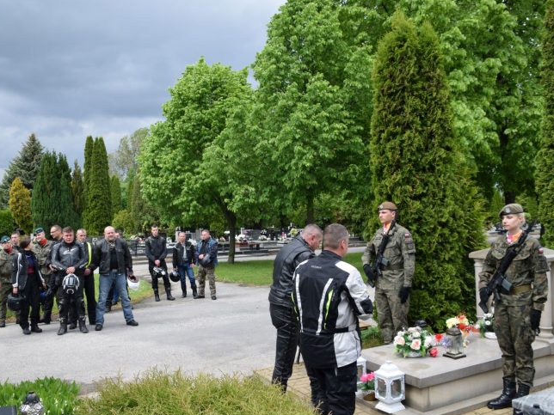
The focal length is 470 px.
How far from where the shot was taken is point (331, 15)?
19.0m

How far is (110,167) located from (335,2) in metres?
65.9

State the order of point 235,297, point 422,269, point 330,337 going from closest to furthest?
point 330,337
point 422,269
point 235,297

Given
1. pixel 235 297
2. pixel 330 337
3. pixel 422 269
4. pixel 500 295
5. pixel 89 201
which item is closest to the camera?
pixel 330 337

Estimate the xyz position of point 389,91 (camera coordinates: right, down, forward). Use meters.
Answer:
(2.00, -2.07, 8.44)

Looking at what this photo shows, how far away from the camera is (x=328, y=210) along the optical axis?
46.1 meters

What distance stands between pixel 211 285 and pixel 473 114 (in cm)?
1067

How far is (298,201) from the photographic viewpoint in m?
19.8

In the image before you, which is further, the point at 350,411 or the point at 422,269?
the point at 422,269

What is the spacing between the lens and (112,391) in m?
3.73

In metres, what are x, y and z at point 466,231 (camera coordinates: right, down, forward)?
(3.31, 0.42, 8.28)

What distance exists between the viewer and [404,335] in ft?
19.6

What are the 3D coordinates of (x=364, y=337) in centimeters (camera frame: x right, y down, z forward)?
(146, 218, 794)

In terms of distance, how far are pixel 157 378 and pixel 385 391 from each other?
2.60m

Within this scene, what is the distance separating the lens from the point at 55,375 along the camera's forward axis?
23.4ft

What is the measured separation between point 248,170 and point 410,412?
54.0ft

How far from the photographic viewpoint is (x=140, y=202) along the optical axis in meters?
49.3

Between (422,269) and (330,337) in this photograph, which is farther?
(422,269)

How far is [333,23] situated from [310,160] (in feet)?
18.7

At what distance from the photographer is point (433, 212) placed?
7962 mm

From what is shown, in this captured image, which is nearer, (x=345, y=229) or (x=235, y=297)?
(x=345, y=229)

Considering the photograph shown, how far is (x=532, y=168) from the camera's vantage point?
64.0 feet

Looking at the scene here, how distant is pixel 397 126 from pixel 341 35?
12.2 m
